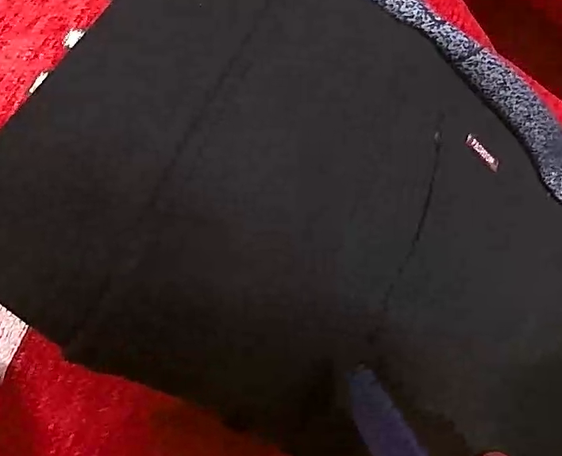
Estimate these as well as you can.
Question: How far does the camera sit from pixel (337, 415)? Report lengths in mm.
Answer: 134 millimetres

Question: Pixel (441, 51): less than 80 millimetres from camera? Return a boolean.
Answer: False

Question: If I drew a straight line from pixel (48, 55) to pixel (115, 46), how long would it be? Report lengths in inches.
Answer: 1.3 inches

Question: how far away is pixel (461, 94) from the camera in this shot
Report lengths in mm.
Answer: 185 millimetres

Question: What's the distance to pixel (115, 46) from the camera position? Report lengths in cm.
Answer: 12.4 centimetres

